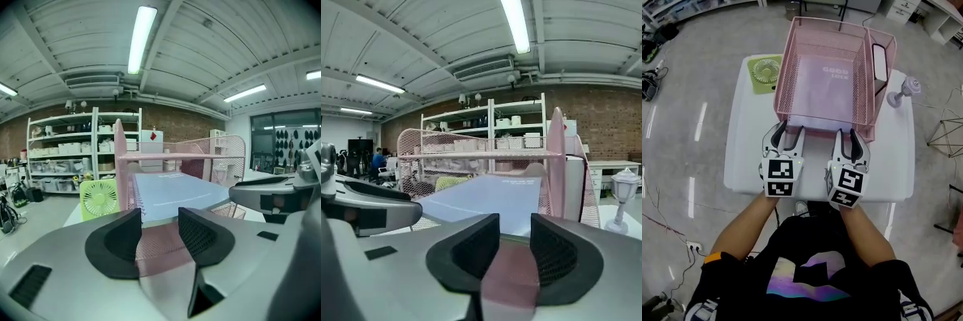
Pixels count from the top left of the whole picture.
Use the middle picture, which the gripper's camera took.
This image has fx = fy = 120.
Verify: the point at (513, 78) has smaller depth from the camera than the point at (434, 77). Answer: Yes.
How much distance separates the camera from the point at (596, 109)? No need to be exact. Answer: 171 cm.
Is the point at (557, 58) at less than 400 cm from the camera? Answer: Yes.
distance from camera to the point at (618, 148)? No need to be exact. Answer: 154 cm.
how about the point at (594, 144), is it farther than 400 cm from the camera Answer: No.
